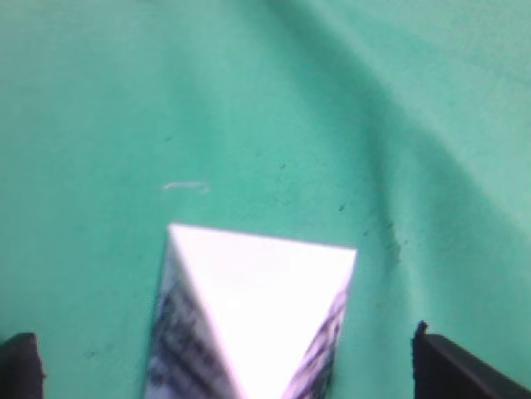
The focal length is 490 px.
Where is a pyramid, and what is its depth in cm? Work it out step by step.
Location: (252, 305)
Opposite edges: (155, 323), (334, 352)
Apparent span = √((334 − 155)² + (352 − 323)²) = 181 px
True span ≈ 6.0 cm
Distance = focal length × true span / apparent span = 490 × 6.0 / 181 = 16.2 cm
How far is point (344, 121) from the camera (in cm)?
15.5
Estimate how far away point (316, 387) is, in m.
0.162
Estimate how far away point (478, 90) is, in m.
0.152
